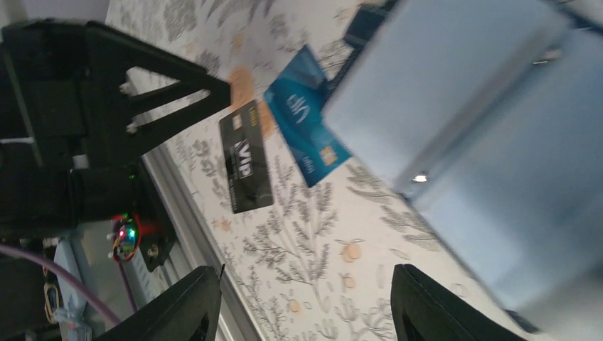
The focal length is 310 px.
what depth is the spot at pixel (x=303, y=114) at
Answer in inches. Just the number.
8.3
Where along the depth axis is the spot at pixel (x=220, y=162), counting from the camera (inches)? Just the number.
10.9
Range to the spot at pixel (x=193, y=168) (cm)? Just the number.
30.8
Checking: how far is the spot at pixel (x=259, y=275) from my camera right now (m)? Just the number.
0.246
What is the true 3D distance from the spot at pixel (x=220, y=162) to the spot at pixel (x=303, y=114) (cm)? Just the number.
10.4
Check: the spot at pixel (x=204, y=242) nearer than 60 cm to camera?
yep
